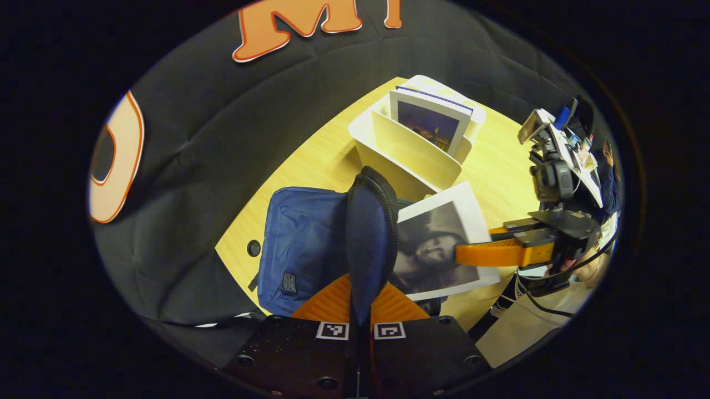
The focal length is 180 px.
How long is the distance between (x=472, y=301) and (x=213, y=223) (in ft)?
2.446

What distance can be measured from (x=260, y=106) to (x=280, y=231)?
0.315m

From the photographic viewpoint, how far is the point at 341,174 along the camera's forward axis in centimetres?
49.1

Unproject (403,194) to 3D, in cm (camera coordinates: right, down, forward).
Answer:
(11.6, -2.2, 40.3)

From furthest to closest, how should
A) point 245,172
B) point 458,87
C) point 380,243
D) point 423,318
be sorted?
point 458,87
point 245,172
point 380,243
point 423,318

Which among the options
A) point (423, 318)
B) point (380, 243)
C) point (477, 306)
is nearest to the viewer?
point (423, 318)

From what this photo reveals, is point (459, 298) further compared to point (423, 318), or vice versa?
point (459, 298)

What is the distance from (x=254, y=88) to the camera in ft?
0.799

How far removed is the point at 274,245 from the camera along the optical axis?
1.082 feet

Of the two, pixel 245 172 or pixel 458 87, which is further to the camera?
pixel 458 87

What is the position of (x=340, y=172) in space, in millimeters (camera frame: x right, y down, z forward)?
(-37, -96, 493)

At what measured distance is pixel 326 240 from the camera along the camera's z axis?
0.327 meters

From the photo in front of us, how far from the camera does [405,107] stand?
0.944 ft

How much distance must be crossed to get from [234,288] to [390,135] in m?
0.789

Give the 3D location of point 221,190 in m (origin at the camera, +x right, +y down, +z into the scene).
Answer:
(-0.348, -0.035, 0.373)

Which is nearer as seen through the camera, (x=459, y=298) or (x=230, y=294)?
(x=459, y=298)

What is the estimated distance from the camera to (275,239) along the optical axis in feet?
1.097

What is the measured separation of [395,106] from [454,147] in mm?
150

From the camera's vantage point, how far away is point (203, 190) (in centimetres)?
31.4

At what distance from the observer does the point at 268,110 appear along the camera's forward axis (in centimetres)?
32.5

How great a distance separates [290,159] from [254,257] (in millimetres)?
368

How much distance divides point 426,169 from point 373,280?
1.171 feet

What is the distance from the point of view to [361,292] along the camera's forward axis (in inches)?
3.87
